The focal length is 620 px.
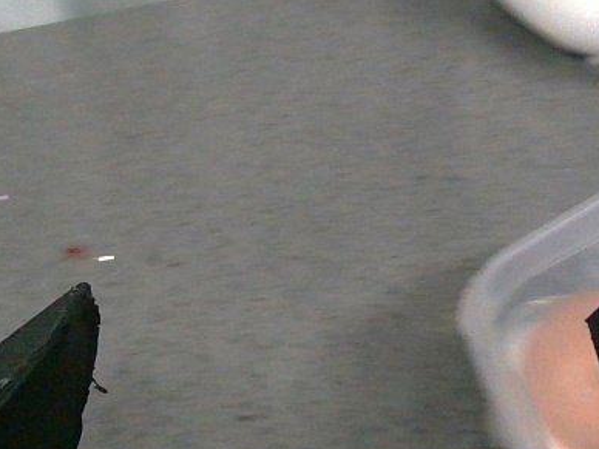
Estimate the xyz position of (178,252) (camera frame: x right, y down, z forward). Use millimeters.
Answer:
(-55, 12, 278)

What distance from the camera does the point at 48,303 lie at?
264mm

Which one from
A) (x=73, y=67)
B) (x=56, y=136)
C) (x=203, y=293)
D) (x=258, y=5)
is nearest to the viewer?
(x=203, y=293)

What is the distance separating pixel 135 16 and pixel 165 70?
0.384ft

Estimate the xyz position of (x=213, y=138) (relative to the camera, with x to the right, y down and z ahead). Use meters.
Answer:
(-0.049, -0.049, 0.346)

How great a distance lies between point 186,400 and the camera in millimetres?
219

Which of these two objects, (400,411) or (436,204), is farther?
(436,204)

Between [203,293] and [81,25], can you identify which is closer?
[203,293]

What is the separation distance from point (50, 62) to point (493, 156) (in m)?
0.340

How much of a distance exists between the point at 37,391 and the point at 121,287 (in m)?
0.190

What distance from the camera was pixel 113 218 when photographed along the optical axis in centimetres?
30.2

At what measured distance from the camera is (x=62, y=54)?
470 millimetres

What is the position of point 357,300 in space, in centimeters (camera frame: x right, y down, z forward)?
(2.2, 2.9, 24.4)

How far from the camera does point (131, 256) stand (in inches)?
11.02

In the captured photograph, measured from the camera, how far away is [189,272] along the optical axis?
267 mm

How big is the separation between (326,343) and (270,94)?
19.4cm

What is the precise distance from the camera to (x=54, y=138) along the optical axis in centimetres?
37.2

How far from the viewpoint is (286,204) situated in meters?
0.294

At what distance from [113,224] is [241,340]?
10.3 cm

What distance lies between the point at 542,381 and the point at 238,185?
192mm

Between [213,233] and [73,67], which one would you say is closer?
[213,233]

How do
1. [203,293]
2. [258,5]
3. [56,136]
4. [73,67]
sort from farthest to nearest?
1. [258,5]
2. [73,67]
3. [56,136]
4. [203,293]

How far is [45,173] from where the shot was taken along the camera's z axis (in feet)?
1.124
